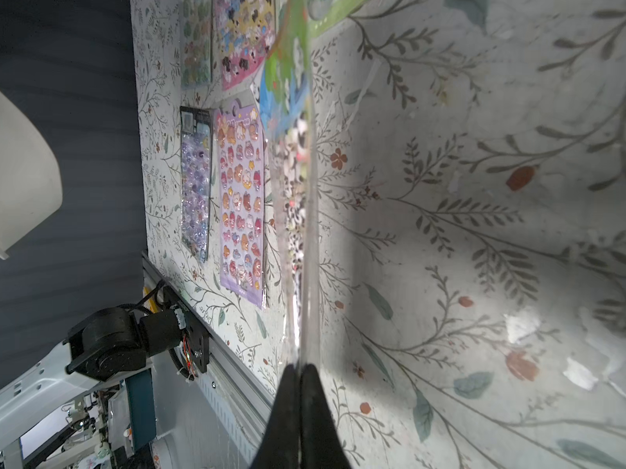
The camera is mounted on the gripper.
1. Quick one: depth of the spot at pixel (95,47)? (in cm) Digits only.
51.9
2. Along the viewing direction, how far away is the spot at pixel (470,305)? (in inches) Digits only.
5.4
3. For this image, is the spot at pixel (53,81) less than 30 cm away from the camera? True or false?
false
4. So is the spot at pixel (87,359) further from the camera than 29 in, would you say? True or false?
false
